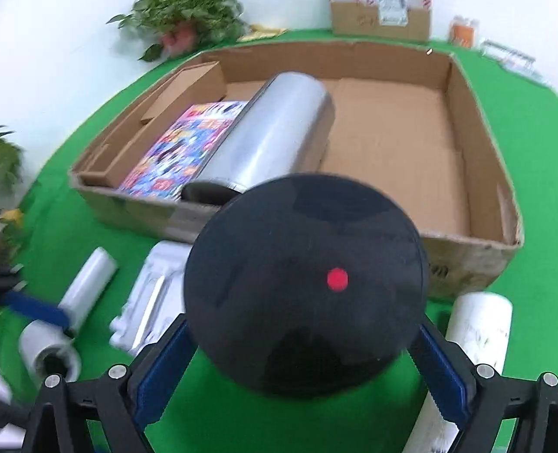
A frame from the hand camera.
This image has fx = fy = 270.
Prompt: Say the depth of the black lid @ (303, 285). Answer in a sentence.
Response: The photo places the black lid @ (303, 285) at a depth of 82 mm.

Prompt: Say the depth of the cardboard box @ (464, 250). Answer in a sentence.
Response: The photo places the cardboard box @ (464, 250) at a depth of 124 mm.

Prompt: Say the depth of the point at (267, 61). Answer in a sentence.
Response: The photo places the point at (267, 61) at a depth of 349 mm.

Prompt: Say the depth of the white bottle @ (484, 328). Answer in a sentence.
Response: The photo places the white bottle @ (484, 328) at a depth of 120 mm.

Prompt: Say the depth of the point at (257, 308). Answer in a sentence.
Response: The photo places the point at (257, 308) at a depth of 82 mm.

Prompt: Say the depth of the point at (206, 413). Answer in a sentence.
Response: The photo places the point at (206, 413) at a depth of 146 mm.

